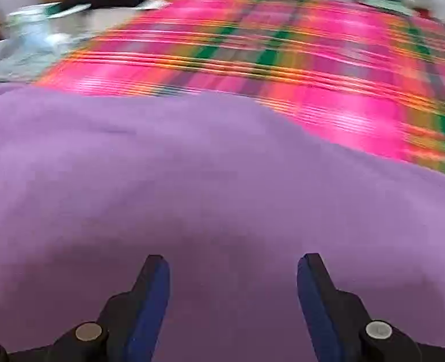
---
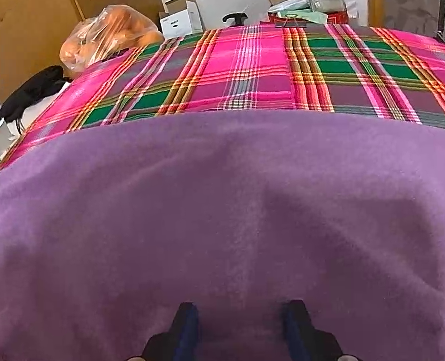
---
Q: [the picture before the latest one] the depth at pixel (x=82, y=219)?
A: 0.206 m
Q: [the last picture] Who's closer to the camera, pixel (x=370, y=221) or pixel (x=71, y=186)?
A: pixel (x=370, y=221)
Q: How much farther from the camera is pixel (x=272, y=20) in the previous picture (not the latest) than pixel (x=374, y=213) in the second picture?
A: 0.348 m
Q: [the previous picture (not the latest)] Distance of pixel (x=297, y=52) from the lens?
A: 0.389 m
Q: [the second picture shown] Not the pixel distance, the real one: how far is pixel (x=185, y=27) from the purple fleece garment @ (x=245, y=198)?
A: 1.270 m
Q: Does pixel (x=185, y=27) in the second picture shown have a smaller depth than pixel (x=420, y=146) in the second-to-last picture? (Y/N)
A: N
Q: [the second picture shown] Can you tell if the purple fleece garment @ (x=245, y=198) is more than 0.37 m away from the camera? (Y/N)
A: N
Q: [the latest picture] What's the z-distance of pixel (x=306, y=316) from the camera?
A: 0.095 m
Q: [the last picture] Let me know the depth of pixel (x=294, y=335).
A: 0.088 m
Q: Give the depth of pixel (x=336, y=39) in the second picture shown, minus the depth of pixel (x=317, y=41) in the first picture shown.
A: -0.078 m
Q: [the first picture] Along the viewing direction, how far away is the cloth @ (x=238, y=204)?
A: 0.205 m
